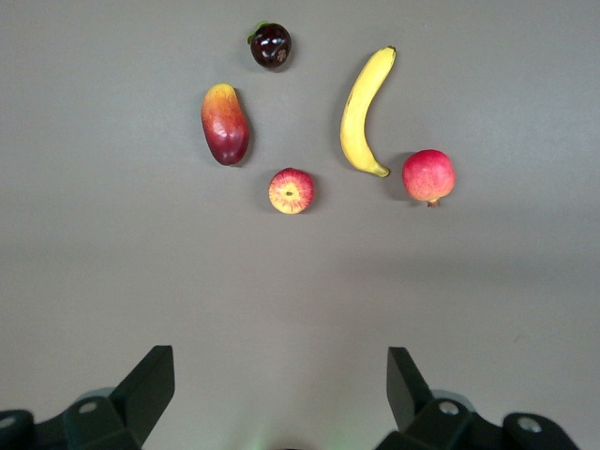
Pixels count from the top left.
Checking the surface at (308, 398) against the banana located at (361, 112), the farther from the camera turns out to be the surface at (308, 398).
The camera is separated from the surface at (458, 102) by 56.4 centimeters.
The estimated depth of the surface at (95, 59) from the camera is 58.4 centimeters.
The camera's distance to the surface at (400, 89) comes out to 56.6 centimeters.
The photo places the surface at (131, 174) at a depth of 61.8 centimeters.
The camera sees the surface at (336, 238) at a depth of 61.8 centimeters.
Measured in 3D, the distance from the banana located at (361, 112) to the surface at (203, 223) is 31.8 centimeters.
